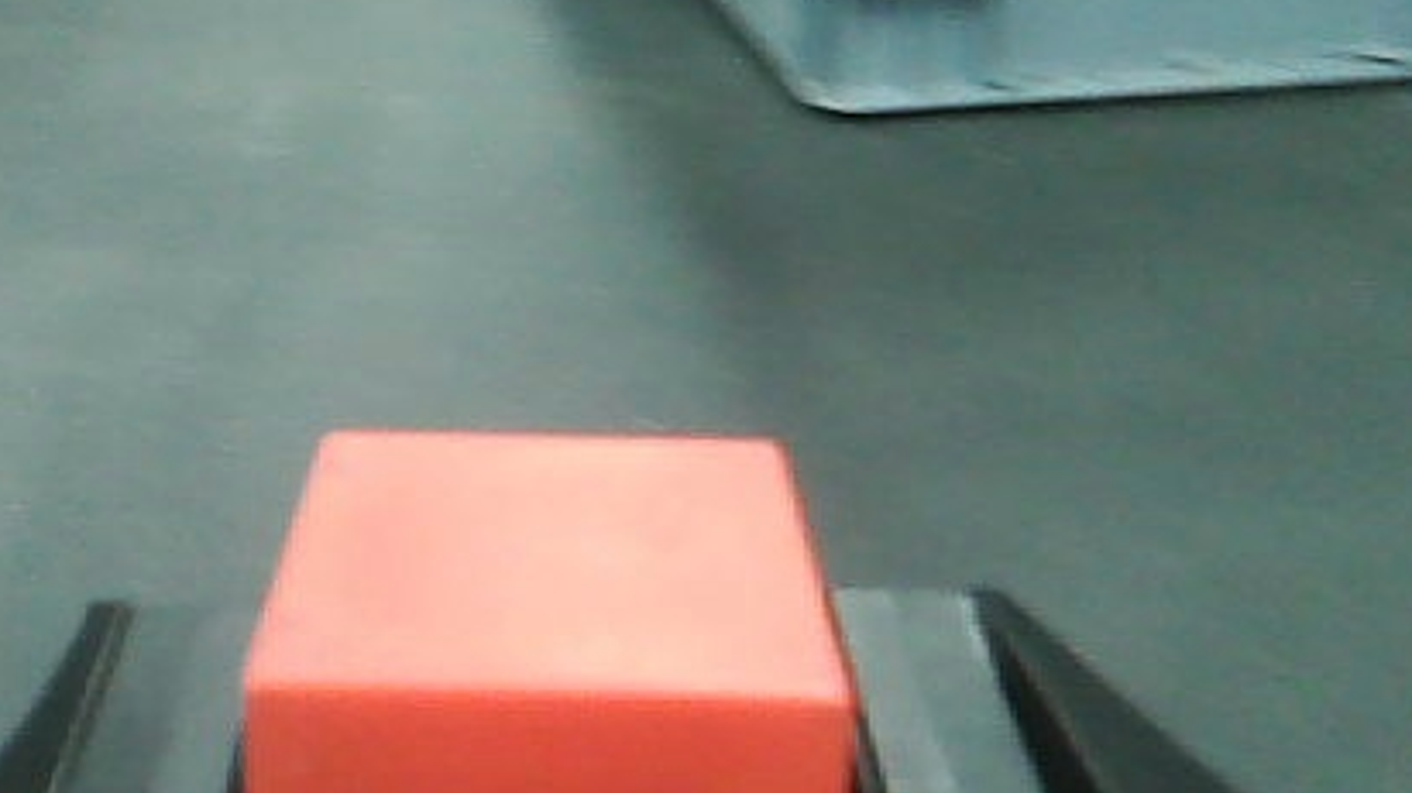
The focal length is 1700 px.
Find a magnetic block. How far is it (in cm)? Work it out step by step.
Location: (551, 719)
Opposite edges: (245, 782), (850, 782)
Apparent size = 850 - 245 = 605 px
Real size: about 3.2 cm
Distance from the camera = focal length * real size / apparent size = 1700 * 3.2 / 605 = 9.0 cm
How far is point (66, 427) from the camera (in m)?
0.602
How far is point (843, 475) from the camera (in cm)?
58.0
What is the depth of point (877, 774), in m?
0.091
